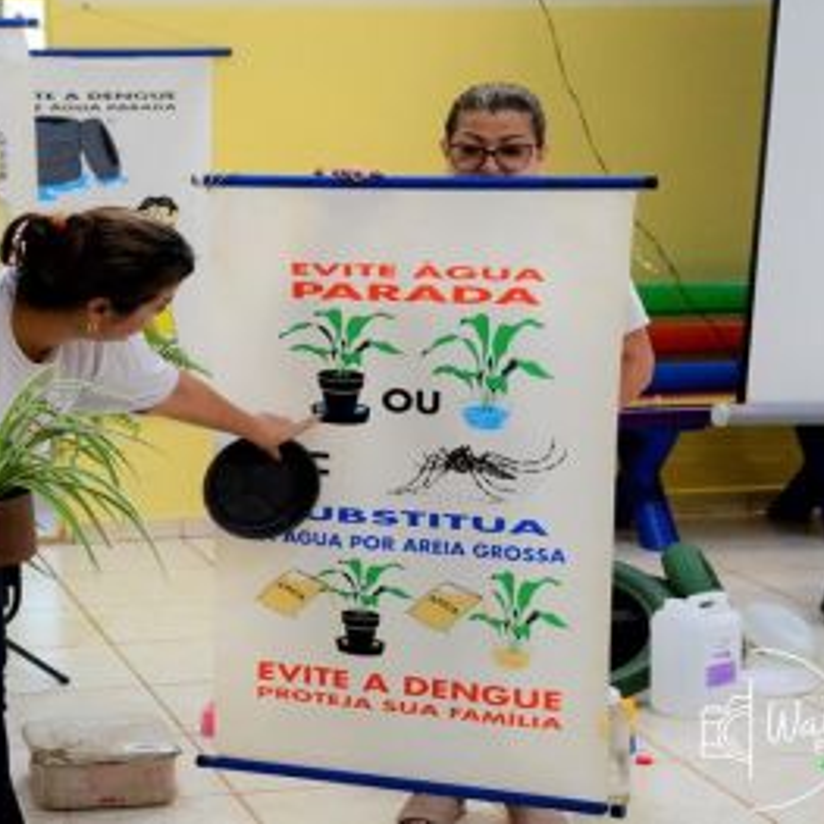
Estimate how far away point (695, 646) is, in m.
3.938
